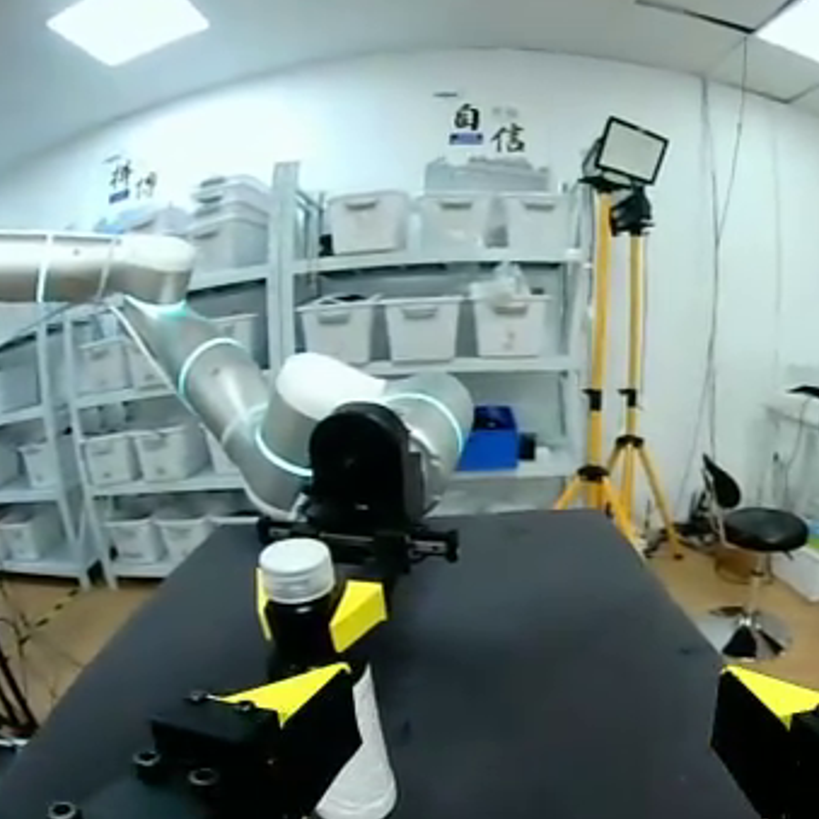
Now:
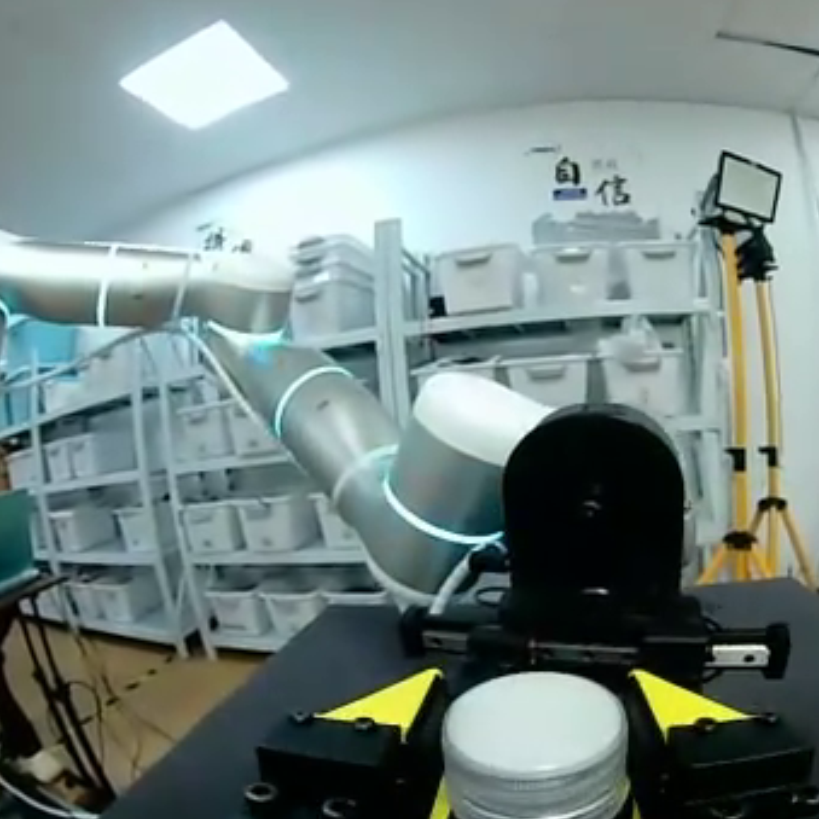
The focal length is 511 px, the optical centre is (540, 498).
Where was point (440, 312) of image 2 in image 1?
[328, 252]
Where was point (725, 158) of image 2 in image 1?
[612, 123]
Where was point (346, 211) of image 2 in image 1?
[251, 142]
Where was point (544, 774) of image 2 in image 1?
[292, 570]
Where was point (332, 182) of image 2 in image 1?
[240, 117]
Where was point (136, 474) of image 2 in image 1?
[40, 410]
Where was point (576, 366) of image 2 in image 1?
[448, 307]
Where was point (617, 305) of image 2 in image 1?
[493, 252]
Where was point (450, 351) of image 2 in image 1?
[335, 287]
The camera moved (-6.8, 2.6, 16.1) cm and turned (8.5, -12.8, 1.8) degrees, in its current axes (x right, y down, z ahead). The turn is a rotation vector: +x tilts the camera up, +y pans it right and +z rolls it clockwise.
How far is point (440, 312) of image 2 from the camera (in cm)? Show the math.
In image 1: (328, 252)
Lens distortion: too large to triangulate
Estimated depth ≈ 190.2 cm
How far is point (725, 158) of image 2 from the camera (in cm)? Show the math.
In image 1: (612, 123)
Lens distortion: too large to triangulate
Estimated depth ≈ 124.1 cm
